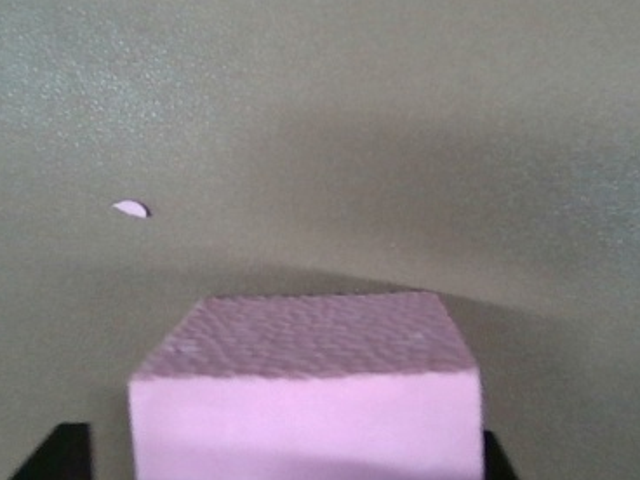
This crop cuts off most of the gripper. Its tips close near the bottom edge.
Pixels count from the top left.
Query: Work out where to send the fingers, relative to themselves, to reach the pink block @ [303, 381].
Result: 8 mm right, 39 mm up and 50 mm back.
